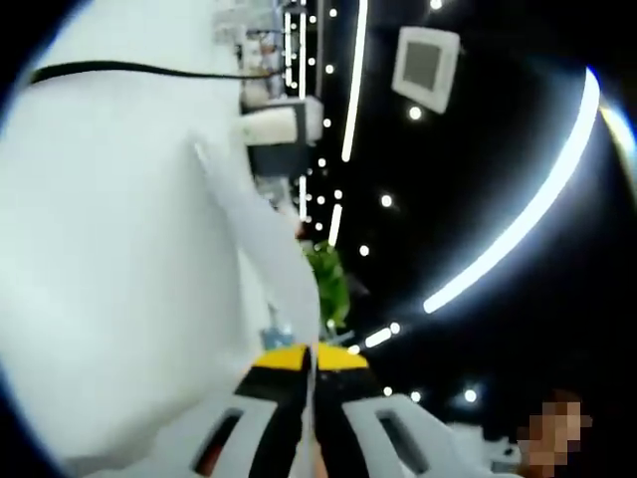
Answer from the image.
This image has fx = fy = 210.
Is the separation between the point at x=353, y=137 and the camera under 2 m? Write 1 for yes and 0 for no.
=> 0
I need to know which is nearer the camera, the point at x=397, y=326 or the point at x=217, y=351. Reply in plain English.
=> Depth-wise, of the point at x=397, y=326 and the point at x=217, y=351, the nearer is the point at x=217, y=351.
Tell me which of the point at x=419, y=119 and the point at x=355, y=376 is more distant from the lens. Reply in plain English.
=> Measured from the camera, the farther of the point at x=419, y=119 and the point at x=355, y=376 is the point at x=419, y=119.
The point at x=284, y=110 is it farther from camera than the point at x=373, y=230? Write 1 for yes and 0 for no.
=> 0
distance the point at x=355, y=376 and the point at x=373, y=230
Roughly is fine. Reply in plain English.
=> A string stretched from the point at x=355, y=376 to the point at x=373, y=230 would measure 4.4 m.
